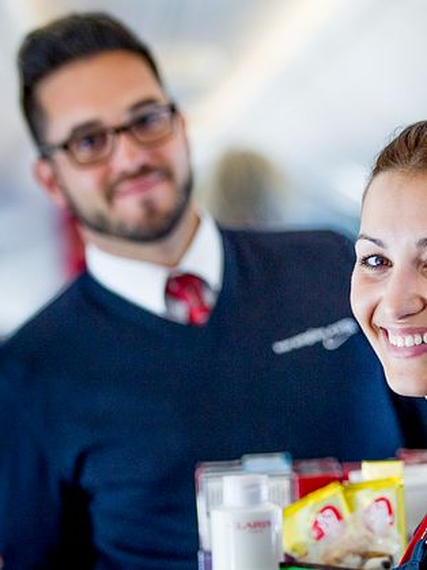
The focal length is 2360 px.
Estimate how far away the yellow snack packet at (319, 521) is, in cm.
164.4
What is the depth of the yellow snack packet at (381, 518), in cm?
164.2
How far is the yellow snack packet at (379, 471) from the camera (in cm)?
168.9
